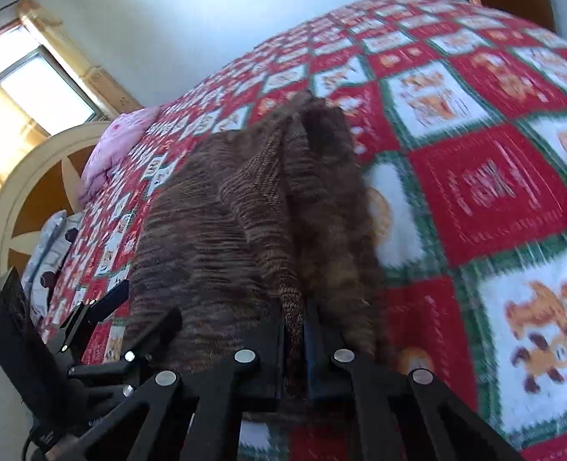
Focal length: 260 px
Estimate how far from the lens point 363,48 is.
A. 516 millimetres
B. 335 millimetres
B.

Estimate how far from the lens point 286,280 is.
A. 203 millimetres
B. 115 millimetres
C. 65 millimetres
B.

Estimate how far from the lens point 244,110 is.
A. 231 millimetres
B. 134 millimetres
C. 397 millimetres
C.

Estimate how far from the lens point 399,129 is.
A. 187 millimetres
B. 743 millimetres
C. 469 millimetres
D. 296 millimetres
A.

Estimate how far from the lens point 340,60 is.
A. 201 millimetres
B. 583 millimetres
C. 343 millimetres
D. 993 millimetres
C.

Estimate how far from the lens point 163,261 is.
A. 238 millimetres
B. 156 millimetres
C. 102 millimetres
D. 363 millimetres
B.

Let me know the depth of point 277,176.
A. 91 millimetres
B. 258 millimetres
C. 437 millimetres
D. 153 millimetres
D.

